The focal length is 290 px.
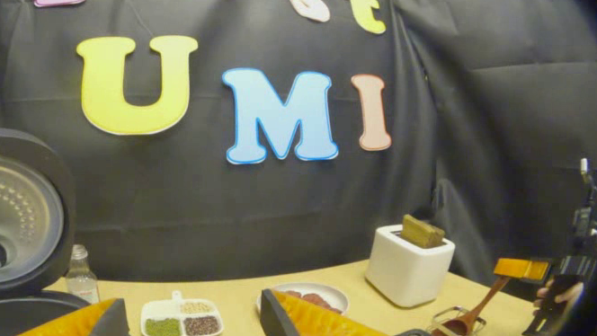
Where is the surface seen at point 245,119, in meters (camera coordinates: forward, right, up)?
(0.825, -0.154, 0.161)

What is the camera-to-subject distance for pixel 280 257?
903 millimetres

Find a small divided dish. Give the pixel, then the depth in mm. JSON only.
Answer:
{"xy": [182, 322], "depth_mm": 499}

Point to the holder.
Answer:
(472, 320)

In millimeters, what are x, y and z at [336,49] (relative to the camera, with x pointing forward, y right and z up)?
(994, 174, 484)

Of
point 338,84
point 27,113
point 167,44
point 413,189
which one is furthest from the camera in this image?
point 413,189

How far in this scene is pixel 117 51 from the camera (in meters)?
0.637

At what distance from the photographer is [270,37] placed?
87.4 centimetres

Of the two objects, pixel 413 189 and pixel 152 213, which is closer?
pixel 152 213

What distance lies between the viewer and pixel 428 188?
1.207 meters

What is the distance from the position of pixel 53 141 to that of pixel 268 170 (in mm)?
630

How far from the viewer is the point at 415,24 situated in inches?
41.70

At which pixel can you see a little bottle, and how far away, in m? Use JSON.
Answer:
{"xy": [81, 274], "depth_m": 0.399}

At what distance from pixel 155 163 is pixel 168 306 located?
1.412ft

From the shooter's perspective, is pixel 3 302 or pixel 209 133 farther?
pixel 209 133

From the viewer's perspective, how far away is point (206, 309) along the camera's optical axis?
57.1 centimetres

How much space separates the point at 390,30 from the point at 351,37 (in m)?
0.242

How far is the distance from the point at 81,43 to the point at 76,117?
26.5 cm

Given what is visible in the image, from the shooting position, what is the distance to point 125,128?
2.145 ft

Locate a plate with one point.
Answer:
(305, 296)

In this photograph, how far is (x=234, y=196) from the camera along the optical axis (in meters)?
0.816
